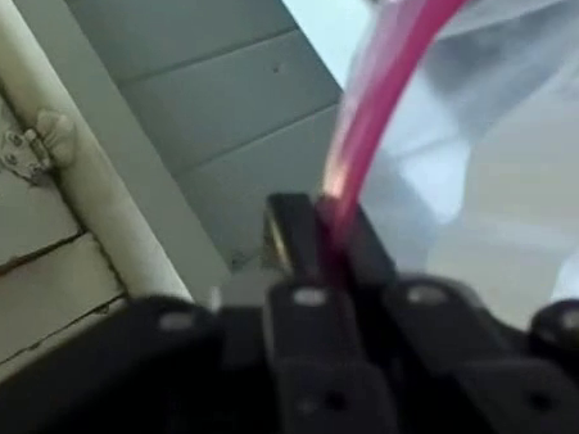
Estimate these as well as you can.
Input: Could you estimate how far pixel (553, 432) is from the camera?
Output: ~10 centimeters.
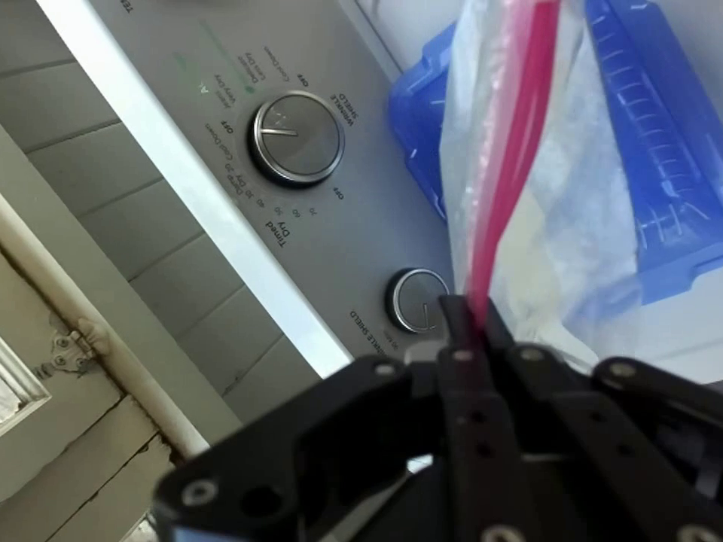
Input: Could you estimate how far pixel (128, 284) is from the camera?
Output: ~54 centimeters.
